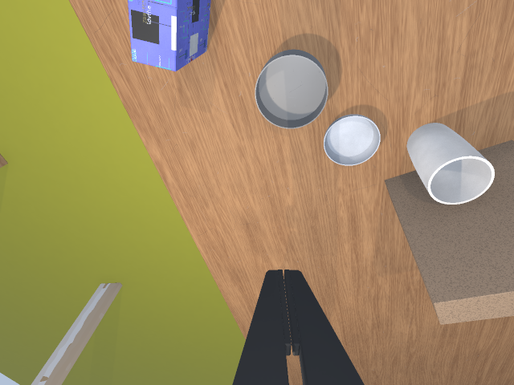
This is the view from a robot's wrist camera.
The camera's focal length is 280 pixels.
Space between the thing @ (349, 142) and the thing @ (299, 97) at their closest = 0.024 m
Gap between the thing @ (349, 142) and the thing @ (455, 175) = 0.037 m
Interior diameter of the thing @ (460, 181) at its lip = 0.053 m
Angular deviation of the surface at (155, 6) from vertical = 90 degrees
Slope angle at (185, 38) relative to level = 90 degrees
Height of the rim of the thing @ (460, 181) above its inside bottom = 0.081 m
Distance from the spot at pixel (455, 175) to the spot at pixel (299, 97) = 0.199 m
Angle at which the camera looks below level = 53 degrees
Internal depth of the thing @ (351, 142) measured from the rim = 0.015 m
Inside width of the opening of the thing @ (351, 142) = 0.064 m
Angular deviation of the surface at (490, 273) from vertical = 0 degrees
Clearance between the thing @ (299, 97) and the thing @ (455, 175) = 0.117 m
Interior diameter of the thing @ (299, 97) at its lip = 0.078 m
